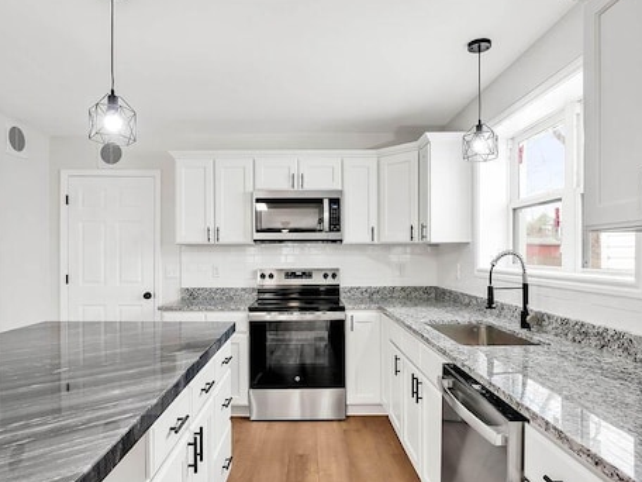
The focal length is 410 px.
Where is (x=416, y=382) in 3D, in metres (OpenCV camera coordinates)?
(0.52, 0.78, 2.24)

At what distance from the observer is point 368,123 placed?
3669 millimetres

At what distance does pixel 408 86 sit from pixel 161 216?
2.49 metres

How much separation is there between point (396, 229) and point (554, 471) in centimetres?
258

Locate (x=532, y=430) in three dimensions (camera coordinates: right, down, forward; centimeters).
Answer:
(57, 51, 109)

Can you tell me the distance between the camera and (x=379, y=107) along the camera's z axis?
3.29 m

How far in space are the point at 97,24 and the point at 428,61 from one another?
180cm

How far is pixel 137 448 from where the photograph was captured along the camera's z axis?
3.40 feet

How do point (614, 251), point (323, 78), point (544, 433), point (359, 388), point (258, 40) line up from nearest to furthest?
point (544, 433)
point (614, 251)
point (258, 40)
point (323, 78)
point (359, 388)

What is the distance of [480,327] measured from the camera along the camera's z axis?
7.87 feet

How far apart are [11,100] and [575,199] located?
12.7ft

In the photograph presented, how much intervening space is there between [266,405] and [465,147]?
7.65ft

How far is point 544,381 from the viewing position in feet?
4.32

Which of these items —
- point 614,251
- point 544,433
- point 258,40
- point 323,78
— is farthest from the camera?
point 323,78

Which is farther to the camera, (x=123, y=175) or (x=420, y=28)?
(x=123, y=175)

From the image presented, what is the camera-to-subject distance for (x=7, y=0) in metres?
1.93

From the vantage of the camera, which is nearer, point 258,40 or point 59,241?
point 258,40

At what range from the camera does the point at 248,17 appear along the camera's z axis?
206 cm

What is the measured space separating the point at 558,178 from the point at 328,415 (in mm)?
2296

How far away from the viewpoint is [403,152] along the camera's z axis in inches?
138

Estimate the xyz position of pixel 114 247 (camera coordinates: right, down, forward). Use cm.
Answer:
(-194, 6, 391)

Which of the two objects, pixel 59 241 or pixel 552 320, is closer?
pixel 552 320

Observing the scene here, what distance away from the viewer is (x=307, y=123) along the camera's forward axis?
3649mm
